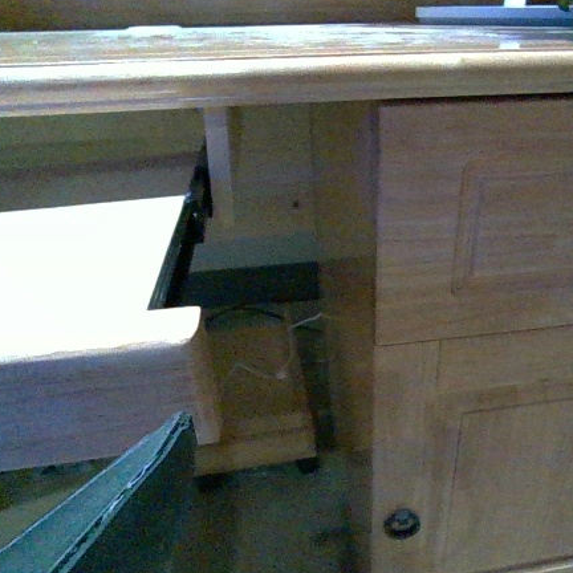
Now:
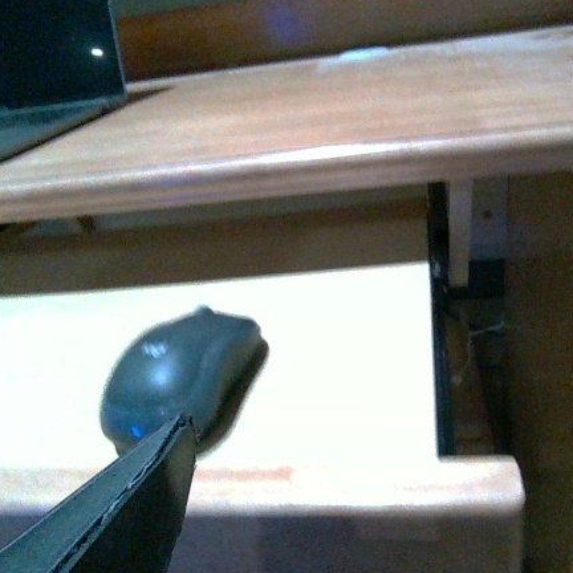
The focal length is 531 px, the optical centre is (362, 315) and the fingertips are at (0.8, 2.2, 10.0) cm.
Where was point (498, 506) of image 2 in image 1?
[172, 342]
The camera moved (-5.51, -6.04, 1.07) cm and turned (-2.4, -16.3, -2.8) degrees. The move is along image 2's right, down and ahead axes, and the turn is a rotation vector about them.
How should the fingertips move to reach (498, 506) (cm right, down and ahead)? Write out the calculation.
Match in image 1: (172, 342)
Lens distortion: small
Corrected for the turn = (172, 342) rotated by (2.4, 16.3, 2.8) degrees = (330, 313)
Shift in y = 313 - 506 = -193 px
Pixels from centre = 313 - 315 = -2 px
Depth = (focal length * move down - pixels from centre * move ahead) / shift = (531 * (-6.04) - (-2) * 1.07) / (-193) = (-3207.24 - (-2.14)) / (-193) = -3205.1 / (-193) = 16.6 cm
Right of the camera = (x - centre x) * depth / focal length = (498 - 362) * 16.6 / 531 = 4.3 cm
Down from the camera = (y - centre y) * depth / focal length = (506 - 315) * 16.6 / 531 = 6.0 cm
From the fingertips = (right, down, depth) - fingertips = (4.3, 6.0, 16.6) - (0.8, 2.2, 10.0) = (3.5, 3.8, 6.6) cm
Between the fingers? no
